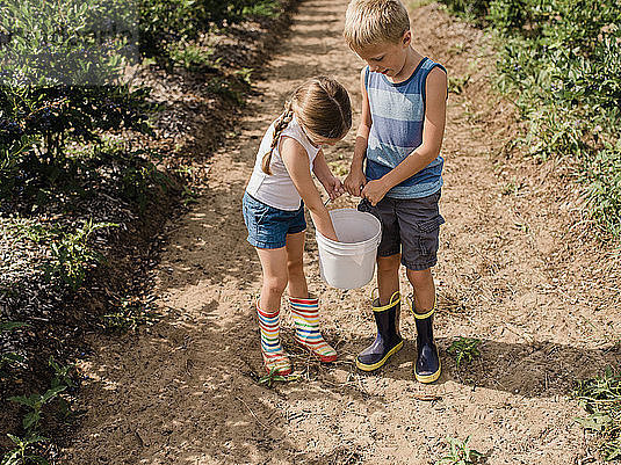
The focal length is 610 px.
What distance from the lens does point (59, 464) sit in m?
2.60

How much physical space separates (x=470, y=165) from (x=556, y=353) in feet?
7.07

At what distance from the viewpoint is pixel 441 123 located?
2.37m

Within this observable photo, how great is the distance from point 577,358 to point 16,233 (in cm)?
325

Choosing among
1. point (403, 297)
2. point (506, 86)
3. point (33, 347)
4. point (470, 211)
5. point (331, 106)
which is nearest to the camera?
point (331, 106)

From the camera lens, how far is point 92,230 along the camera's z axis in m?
3.65

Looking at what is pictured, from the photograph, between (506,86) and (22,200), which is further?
(506,86)

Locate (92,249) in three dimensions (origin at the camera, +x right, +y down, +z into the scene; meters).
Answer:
(-1.30, 0.10, 3.65)

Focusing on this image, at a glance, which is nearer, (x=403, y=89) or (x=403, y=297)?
(x=403, y=89)

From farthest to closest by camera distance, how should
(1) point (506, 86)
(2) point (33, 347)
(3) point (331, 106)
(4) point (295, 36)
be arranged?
(4) point (295, 36), (1) point (506, 86), (2) point (33, 347), (3) point (331, 106)

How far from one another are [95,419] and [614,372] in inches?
98.3

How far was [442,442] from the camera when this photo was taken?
2.70m

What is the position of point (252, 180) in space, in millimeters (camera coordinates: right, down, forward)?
(-253, -228, 2663)

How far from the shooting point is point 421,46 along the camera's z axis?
24.8 feet

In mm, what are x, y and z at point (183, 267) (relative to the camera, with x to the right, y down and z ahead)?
(-802, 221, 3877)

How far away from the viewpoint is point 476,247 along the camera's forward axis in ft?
13.2

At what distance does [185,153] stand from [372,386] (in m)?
2.79

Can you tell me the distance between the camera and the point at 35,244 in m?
3.64

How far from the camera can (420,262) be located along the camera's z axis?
272 cm

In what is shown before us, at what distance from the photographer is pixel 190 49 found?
645 centimetres

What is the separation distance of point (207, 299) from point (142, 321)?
40cm

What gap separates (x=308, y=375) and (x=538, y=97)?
10.9 feet

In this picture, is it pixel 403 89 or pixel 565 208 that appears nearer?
pixel 403 89
